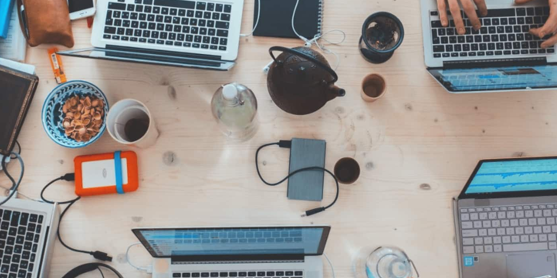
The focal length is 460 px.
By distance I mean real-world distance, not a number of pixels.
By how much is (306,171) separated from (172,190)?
33 centimetres

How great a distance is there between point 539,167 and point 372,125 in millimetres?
383

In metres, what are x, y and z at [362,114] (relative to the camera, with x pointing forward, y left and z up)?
(1.15, -0.21, 0.06)

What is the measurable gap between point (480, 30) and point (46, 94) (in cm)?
109

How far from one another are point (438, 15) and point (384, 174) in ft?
1.42

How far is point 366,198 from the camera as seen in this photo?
1.11 meters

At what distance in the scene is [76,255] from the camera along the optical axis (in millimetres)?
1090

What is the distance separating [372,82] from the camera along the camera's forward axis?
114 cm

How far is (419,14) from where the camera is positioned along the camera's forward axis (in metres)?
1.20

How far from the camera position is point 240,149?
114 cm

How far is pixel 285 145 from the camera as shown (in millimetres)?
1129

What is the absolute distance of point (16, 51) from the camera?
118cm

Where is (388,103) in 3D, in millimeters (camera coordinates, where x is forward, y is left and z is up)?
(1157, -276, 89)

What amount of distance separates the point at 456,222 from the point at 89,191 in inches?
34.5

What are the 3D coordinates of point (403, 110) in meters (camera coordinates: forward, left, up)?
(1.15, -0.31, 0.07)

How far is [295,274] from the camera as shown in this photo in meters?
1.05

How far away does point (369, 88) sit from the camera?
3.75ft

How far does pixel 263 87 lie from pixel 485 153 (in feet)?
1.89
